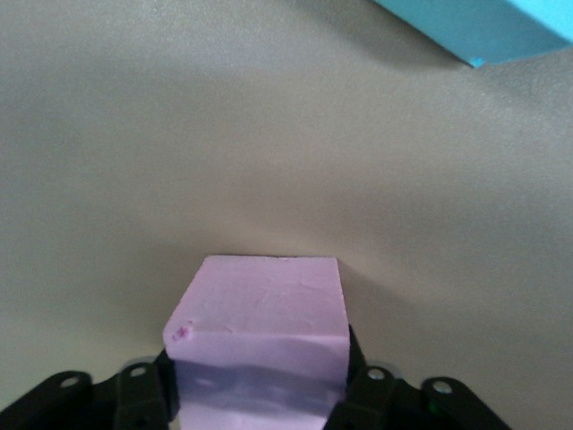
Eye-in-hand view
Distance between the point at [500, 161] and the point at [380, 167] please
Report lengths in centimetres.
4.9 centimetres
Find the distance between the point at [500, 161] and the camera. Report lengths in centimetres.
14.4 centimetres
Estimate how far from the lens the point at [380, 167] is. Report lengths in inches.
5.9 inches
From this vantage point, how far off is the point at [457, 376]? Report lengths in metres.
0.180 metres
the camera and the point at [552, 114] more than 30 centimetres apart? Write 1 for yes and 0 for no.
0
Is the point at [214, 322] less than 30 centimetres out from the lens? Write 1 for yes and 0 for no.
1
